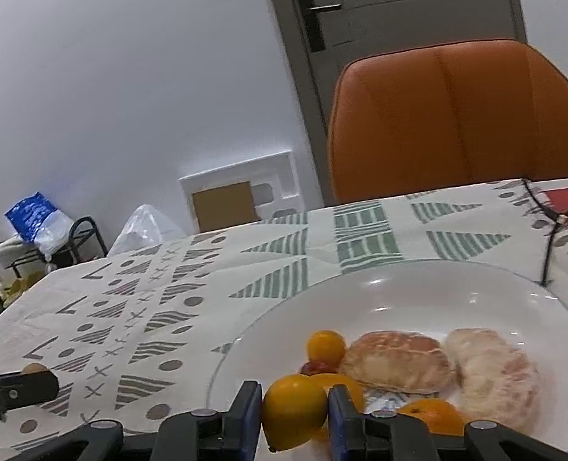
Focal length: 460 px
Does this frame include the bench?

no

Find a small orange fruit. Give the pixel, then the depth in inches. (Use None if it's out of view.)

<295, 409>, 4.6 in

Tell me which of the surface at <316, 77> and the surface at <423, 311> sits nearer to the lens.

the surface at <423, 311>

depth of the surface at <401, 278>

12.0 in

